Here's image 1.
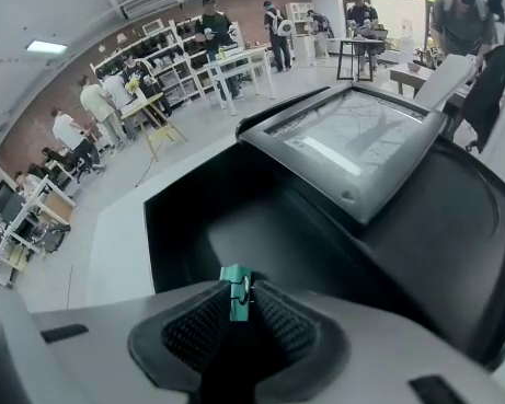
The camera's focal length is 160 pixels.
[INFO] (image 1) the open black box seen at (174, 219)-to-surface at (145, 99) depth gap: 1309 mm
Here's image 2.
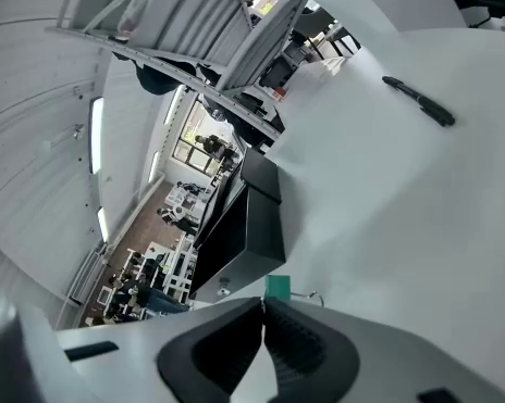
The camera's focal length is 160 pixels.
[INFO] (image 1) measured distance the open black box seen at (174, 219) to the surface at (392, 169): 201 mm
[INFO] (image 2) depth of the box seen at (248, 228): 190 mm
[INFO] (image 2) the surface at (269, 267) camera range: 190 mm
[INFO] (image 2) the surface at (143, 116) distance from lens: 3215 mm
